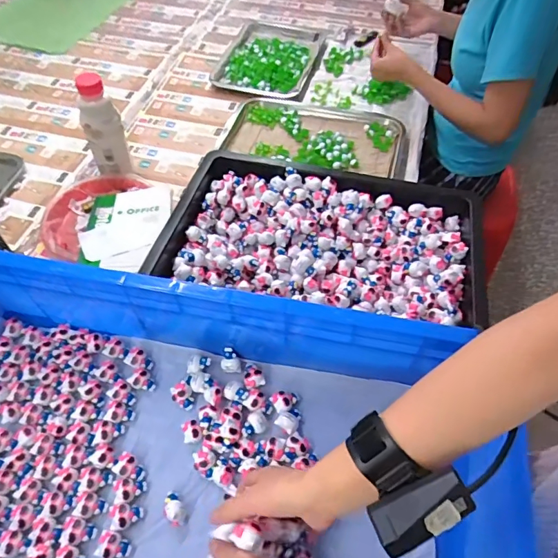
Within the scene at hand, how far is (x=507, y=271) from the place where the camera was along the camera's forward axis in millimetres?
1758

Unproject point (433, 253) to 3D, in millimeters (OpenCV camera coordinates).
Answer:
(228, -38, 664)

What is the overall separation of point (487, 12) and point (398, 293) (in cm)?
55.3

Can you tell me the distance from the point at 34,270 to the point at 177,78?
76.8cm

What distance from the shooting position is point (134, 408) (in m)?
0.555

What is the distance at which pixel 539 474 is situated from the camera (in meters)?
0.525

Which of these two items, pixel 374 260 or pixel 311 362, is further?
pixel 374 260

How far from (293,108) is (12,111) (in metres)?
0.642

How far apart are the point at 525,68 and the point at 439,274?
45.5 centimetres

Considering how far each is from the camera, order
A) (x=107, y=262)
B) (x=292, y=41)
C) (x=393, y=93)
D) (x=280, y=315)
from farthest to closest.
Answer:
1. (x=292, y=41)
2. (x=393, y=93)
3. (x=107, y=262)
4. (x=280, y=315)

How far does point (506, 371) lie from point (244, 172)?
0.561m

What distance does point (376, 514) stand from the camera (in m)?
0.311

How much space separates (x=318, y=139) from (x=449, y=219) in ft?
1.107

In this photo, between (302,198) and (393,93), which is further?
(393,93)

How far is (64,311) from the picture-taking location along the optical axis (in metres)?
0.605

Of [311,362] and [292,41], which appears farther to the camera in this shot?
[292,41]

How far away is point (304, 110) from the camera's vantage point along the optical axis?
39.32 inches

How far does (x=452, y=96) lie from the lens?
911 mm

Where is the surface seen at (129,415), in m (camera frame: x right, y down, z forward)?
(-0.187, 0.171, 0.546)

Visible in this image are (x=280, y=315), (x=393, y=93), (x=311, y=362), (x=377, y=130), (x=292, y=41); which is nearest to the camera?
(x=280, y=315)

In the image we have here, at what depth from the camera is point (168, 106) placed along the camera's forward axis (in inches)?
40.78

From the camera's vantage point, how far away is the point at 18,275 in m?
0.525

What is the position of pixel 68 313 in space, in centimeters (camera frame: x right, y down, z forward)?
(-29.2, 4.8, 60.6)
